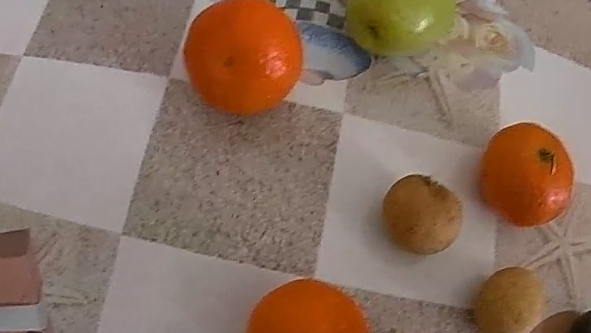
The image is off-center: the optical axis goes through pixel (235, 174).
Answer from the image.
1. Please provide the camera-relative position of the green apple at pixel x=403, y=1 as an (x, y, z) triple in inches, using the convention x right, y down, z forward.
(2.2, -2.7, 5.7)
